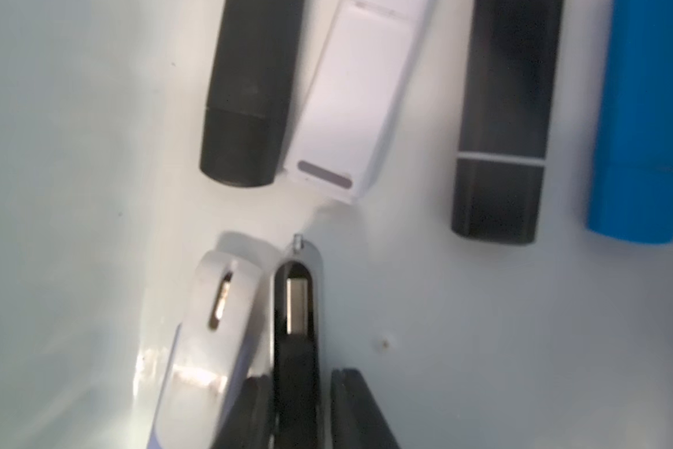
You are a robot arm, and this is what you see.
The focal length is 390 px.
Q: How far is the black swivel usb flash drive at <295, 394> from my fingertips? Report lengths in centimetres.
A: 1.1 centimetres
